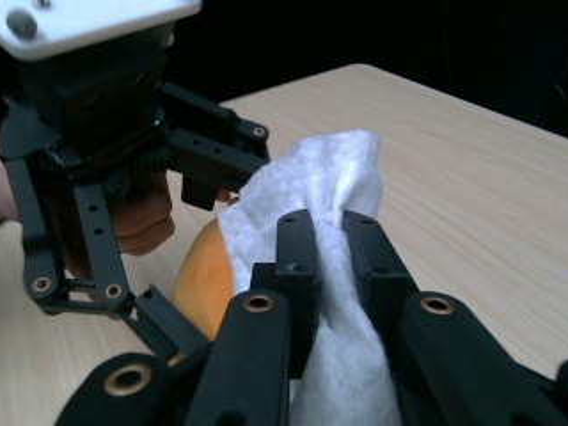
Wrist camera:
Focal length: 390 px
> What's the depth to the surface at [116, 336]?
Approximately 26.9 centimeters.
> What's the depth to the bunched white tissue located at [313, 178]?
Approximately 12.4 centimeters.
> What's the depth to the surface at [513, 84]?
Approximately 145.8 centimeters.
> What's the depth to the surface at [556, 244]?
Approximately 31.6 centimeters.
